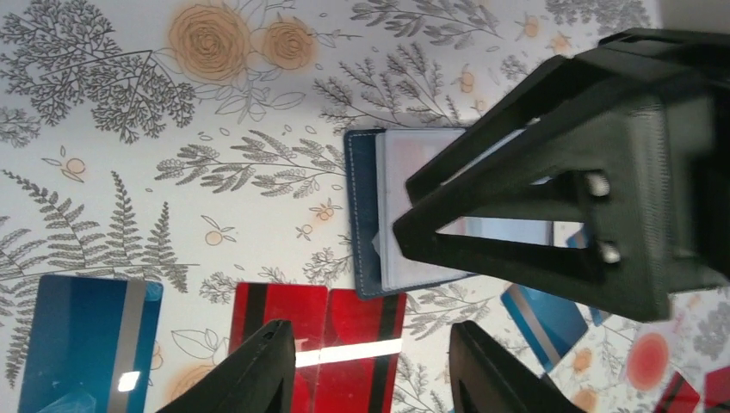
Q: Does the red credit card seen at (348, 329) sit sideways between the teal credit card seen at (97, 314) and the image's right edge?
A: Yes
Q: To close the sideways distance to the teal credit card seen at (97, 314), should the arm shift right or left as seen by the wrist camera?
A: Left
